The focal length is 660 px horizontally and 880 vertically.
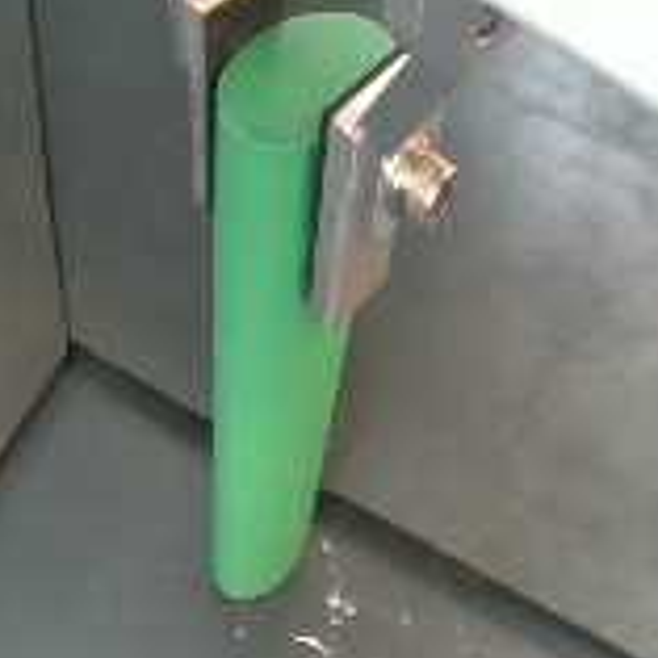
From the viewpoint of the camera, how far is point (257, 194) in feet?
0.433

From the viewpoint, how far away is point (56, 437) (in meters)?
0.257

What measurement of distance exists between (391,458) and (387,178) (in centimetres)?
13.7

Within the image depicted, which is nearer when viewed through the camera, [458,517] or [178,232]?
[458,517]

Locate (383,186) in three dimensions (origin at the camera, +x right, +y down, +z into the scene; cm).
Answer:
(0.9, -1.9, 12.0)

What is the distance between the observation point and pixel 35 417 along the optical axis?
0.854 ft

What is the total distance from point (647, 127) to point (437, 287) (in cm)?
7.7

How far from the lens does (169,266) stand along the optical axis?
261 mm

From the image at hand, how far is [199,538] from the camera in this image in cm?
24.3

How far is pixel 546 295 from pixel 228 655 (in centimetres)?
14.4

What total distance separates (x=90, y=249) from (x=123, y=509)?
84mm

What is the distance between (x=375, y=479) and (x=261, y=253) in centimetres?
12.0

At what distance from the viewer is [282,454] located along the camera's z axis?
0.187 metres

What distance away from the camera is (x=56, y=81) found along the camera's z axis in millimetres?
272

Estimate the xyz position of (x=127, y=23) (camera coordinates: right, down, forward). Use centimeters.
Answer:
(-8.4, -9.6, 26.7)

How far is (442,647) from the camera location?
235 millimetres

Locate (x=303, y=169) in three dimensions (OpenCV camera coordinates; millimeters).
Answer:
(-5, -23, 130)

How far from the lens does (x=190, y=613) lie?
228 millimetres

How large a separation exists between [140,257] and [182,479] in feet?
0.230

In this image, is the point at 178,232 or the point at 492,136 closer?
the point at 492,136
